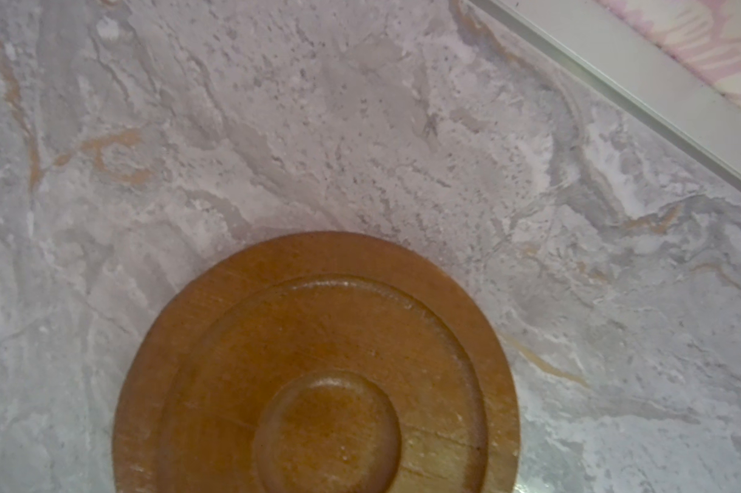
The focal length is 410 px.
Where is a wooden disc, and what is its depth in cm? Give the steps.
Position in the image: (322, 378)
Endpoints: (113, 461), (517, 414)
Apparent size = sqrt((517 - 113)^2 + (461 - 414)^2) = 407 px
Real size ≈ 11.0 cm
Depth = focal length * real size / apparent size = 410 * 11.0 / 407 = 11.1 cm
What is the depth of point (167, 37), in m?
0.11
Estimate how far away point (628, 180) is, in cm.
13.2
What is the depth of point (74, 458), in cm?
11.2
